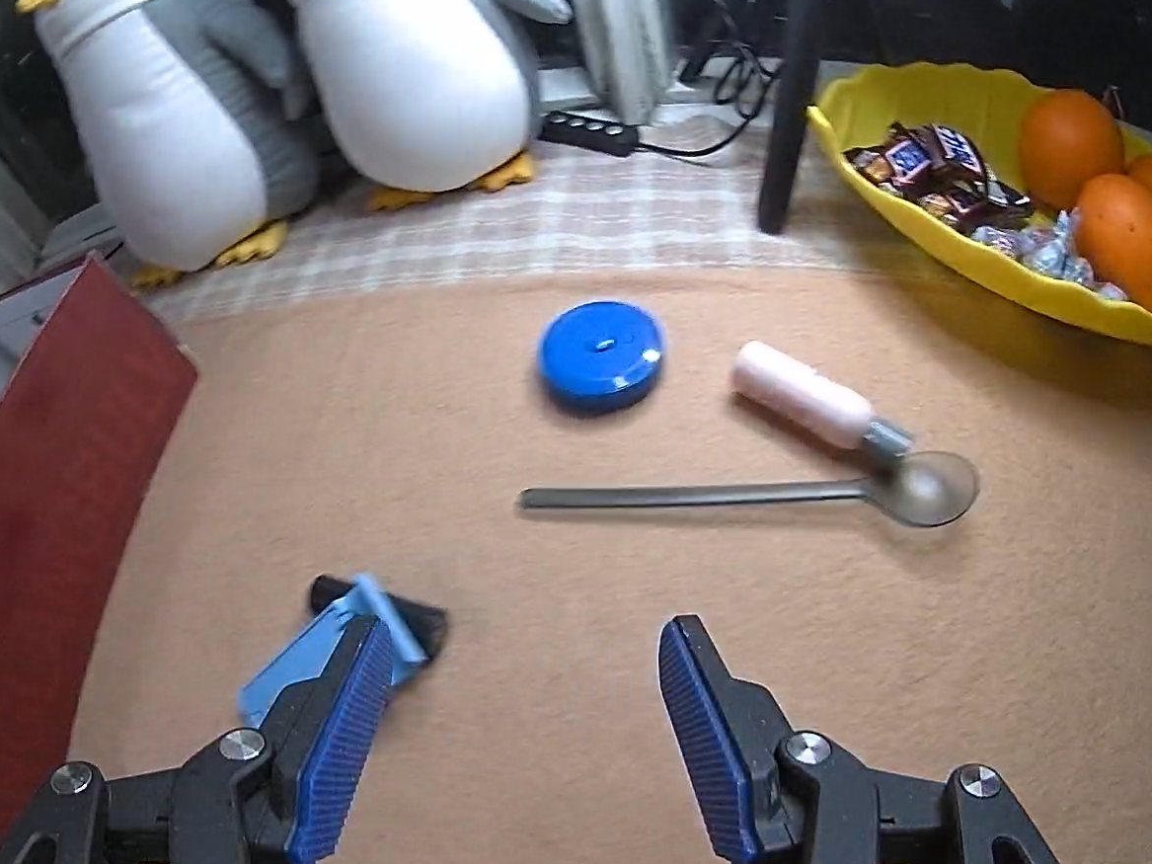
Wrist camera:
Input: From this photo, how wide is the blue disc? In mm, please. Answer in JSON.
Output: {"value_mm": 49}
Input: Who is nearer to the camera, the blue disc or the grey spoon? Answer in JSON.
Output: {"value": "grey spoon"}
